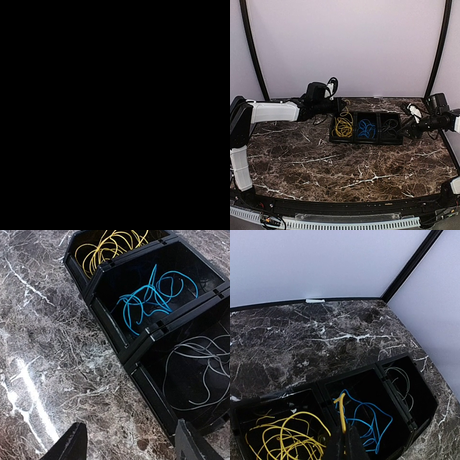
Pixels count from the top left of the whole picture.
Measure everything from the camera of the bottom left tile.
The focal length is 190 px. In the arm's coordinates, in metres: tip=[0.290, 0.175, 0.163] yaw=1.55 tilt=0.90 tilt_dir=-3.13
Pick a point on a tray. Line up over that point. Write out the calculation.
Tray: pixel (117, 340)
Spot straight below the gripper: (137, 426)
Gap right in the image ≈ -0.024 m
Gap up in the image ≈ 0.109 m
Image right, in the arm's axes = (cos(yaw), sin(yaw)) = (cos(1.55), sin(1.55)) = (0.021, 1.000)
Image up, in the arm's axes = (-sin(yaw), cos(yaw)) = (-1.000, 0.021)
Move = gap right · image right + gap up · image up = -0.024 · (0.021, 1.000) + 0.109 · (-1.000, 0.021) = (-0.110, -0.022) m
Goal = tip + move = (0.290, 0.175) + (-0.110, -0.022) = (0.180, 0.153) m
Length of the move = √((-0.110)² + (-0.022)²) = 0.112 m
Lined up before the move (within 0.02 m)? 0.112 ≥ 0.02, so no
